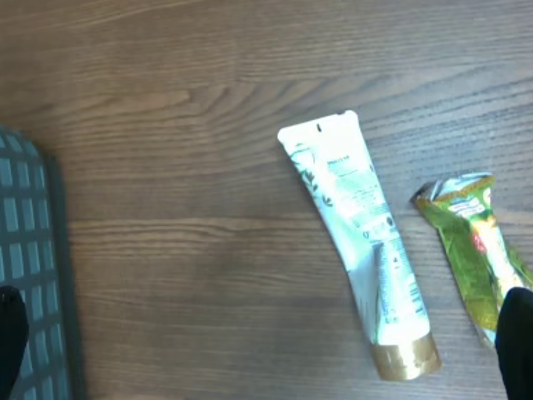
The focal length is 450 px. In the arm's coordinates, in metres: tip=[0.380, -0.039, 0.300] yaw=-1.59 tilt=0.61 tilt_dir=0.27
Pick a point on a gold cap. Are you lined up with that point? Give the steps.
Gold cap: at (408, 360)
Where the gripper would land if lowered straight down: (321, 236)
Offset right in the picture ~ 0.065 m
Offset up in the picture ~ -0.086 m
Picture right, in the arm's axes = (cos(yaw), sin(yaw)) = (cos(-1.59), sin(-1.59)) = (-0.019, -1.000)
Picture up, in the arm's axes = (-sin(yaw), cos(yaw)) = (1.000, -0.019)
Move = offset right * picture right + offset up * picture up = 0.065 * (-0.019, -1.000) + (-0.086) * (1.000, -0.019) = (-0.087, -0.063) m
Goal = tip + move = (0.380, -0.039) + (-0.087, -0.063) = (0.293, -0.102) m
Distance to move = sqrt((-0.087)**2 + (-0.063)**2) = 0.107 m
Lined up (within 0.02 m)? 0.107 >= 0.02, so no
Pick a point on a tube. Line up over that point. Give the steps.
Tube: at (325, 144)
Where the gripper would land if lowered straight down: (321, 236)
Offset right in the picture ~ 0.005 m
Offset up in the picture ~ 0.078 m
Picture right, in the arm's axes = (cos(yaw), sin(yaw)) = (cos(-1.59), sin(-1.59)) = (-0.019, -1.000)
Picture up, in the arm's axes = (-sin(yaw), cos(yaw)) = (1.000, -0.019)
Move = offset right * picture right + offset up * picture up = 0.005 * (-0.019, -1.000) + 0.078 * (1.000, -0.019) = (0.078, -0.006) m
Goal = tip + move = (0.380, -0.039) + (0.078, -0.006) = (0.458, -0.045) m
Distance to move = sqrt(0.078**2 + (-0.006)**2) = 0.078 m
Lined up already (within 0.02 m)? 0.078 >= 0.02, so no
